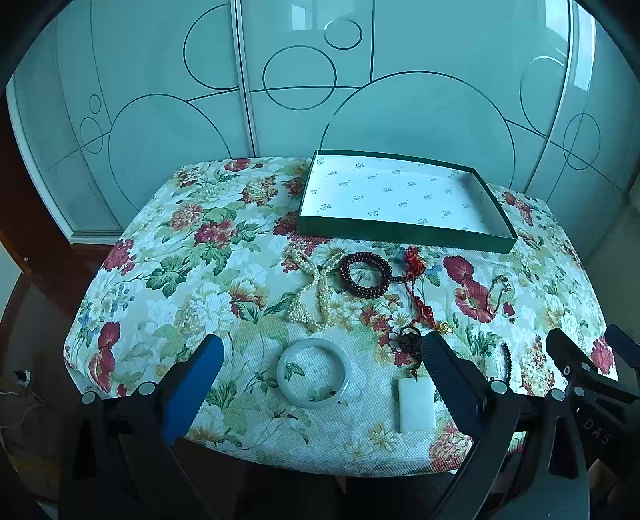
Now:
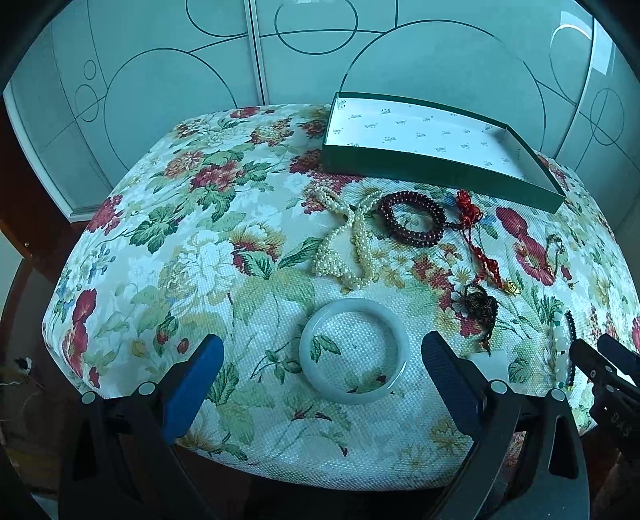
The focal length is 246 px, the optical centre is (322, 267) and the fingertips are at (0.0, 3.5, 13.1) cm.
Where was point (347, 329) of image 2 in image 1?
[310, 359]
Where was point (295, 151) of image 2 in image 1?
[279, 212]
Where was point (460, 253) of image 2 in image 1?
[401, 301]
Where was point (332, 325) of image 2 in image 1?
[299, 356]
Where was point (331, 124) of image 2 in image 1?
[308, 184]
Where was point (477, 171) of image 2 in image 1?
[426, 230]
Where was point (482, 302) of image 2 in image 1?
[413, 340]
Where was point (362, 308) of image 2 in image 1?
[320, 345]
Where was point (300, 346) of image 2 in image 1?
[277, 370]
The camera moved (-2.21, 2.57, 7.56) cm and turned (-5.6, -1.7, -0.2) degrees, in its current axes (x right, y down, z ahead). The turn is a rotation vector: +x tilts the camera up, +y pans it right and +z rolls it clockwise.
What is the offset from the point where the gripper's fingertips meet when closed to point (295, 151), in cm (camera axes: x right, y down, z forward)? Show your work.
Same point in image 1: (279, 212)
Lens distortion: too large to triangulate
Estimated depth ≈ 28.1 cm
Right of the camera ≈ -3.4 cm
Down from the camera ≈ -14.6 cm
Offset = (right, down, depth) - fingertips = (-3.4, -14.6, 28.1) - (0.0, 3.5, 13.1) = (-3.4, -18.1, 15.0) cm
Would the fingertips close on that exact spot? no
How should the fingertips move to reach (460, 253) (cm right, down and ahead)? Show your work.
Same point in image 1: (401, 301)
Lens distortion: too large to triangulate
Estimated depth ≈ 18.9 cm
Right of the camera ≈ 11.9 cm
Down from the camera ≈ -1.2 cm
Offset = (right, down, depth) - fingertips = (11.9, -1.2, 18.9) - (0.0, 3.5, 13.1) = (11.9, -4.7, 5.8) cm
Would the fingertips close on that exact spot? no
